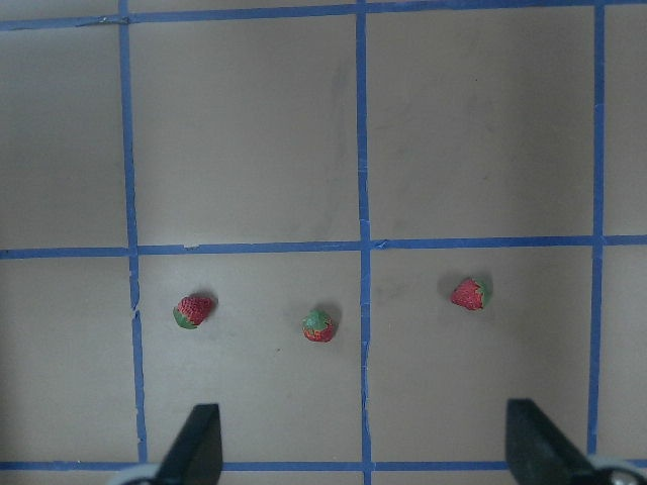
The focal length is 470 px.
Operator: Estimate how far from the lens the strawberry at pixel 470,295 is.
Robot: approx. 0.456 meters
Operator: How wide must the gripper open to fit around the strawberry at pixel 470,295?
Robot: approx. 0.032 meters
